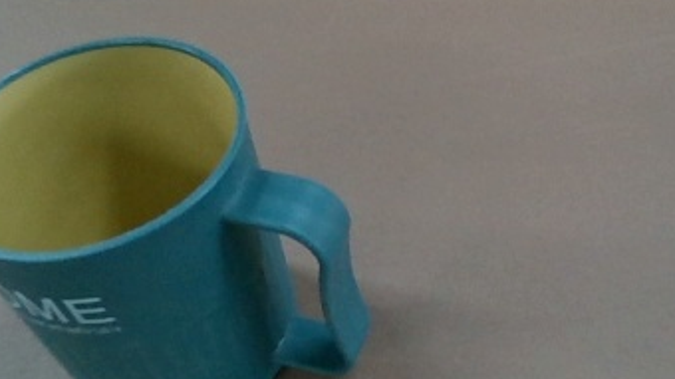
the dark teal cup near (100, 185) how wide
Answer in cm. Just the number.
7.7
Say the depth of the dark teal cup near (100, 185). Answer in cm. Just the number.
25.7
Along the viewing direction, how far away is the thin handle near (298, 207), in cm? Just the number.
20.0
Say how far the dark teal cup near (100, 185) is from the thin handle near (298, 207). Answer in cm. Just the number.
9.5
